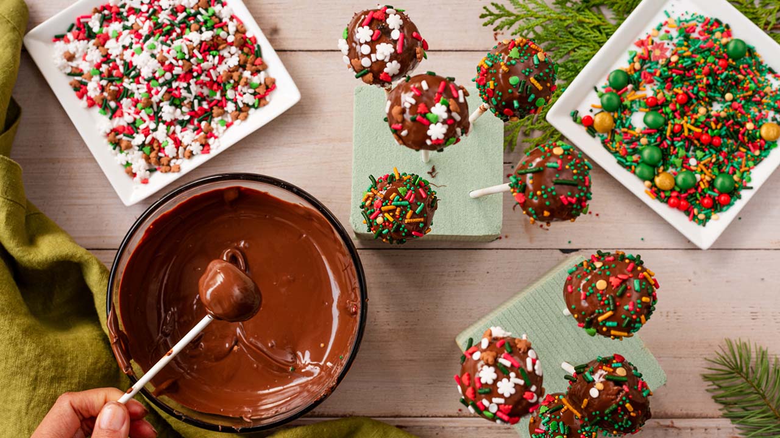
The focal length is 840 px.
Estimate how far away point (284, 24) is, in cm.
52.4
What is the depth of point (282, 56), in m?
0.525
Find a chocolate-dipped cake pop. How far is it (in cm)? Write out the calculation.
Location: (500, 377)
Endpoints: (495, 327), (506, 423)
Size in pixels = sqrt((506 - 495)^2 + (423 - 327)^2) = 97 px
Physical size ≈ 4.5 cm
Distance from the camera = focal length * physical size / size in pixels = 840 * 4.5 / 97 = 39.0 cm
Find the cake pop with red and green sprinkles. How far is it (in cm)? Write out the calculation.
Location: (610, 294)
Endpoints: (563, 294), (657, 294)
Size in pixels = 657 - 563 = 94 px
Physical size ≈ 4.6 cm
Distance from the camera = focal length * physical size / size in pixels = 840 * 4.6 / 94 = 41.1 cm
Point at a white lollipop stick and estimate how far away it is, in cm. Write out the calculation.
Location: (166, 358)
Endpoints: (119, 402), (211, 316)
Size in pixels = sqrt((211 - 119)^2 + (402 - 316)^2) = 126 px
Physical size ≈ 6.3 cm
Distance from the camera = focal length * physical size / size in pixels = 840 * 6.3 / 126 = 42.0 cm
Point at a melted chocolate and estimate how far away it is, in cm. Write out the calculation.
Location: (261, 341)
Endpoints: (119, 290), (357, 318)
Size in pixels = sqrt((357 - 119)^2 + (318 - 290)^2) = 240 px
Physical size ≈ 13.4 cm
Distance from the camera = focal length * physical size / size in pixels = 840 * 13.4 / 240 = 46.9 cm
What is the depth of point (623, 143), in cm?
50.9
